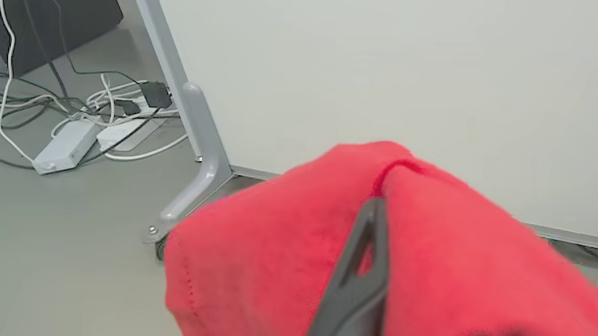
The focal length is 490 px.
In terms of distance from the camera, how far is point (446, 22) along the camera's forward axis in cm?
55.4

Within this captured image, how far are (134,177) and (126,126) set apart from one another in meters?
0.21

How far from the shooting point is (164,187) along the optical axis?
107.9 centimetres

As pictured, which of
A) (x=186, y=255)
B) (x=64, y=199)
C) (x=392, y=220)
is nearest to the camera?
(x=392, y=220)

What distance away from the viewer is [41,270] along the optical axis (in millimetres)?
942

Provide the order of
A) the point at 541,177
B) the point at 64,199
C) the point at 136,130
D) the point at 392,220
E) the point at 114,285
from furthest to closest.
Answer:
the point at 136,130 > the point at 64,199 > the point at 114,285 > the point at 541,177 > the point at 392,220

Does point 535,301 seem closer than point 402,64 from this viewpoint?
Yes

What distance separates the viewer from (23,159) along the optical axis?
4.294 ft

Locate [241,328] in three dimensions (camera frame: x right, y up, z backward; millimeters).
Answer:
(-15, -43, -135)

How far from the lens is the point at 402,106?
0.66 metres

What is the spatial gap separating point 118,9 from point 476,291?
7.224ft

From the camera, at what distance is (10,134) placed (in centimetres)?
143.9

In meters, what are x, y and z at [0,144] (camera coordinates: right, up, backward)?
(-0.747, 0.058, -1.400)

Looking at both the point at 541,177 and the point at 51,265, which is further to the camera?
the point at 51,265

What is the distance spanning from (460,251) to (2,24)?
1882 millimetres

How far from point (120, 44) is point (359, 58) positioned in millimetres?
1447

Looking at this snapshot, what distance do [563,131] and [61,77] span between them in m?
1.58

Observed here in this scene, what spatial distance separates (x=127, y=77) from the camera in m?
1.59

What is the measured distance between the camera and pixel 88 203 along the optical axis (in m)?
1.09

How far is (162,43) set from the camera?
32.90 inches

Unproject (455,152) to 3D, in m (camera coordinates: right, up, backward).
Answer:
(0.214, 0.023, -0.652)

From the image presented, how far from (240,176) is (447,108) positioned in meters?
0.46

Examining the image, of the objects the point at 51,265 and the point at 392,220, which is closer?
the point at 392,220
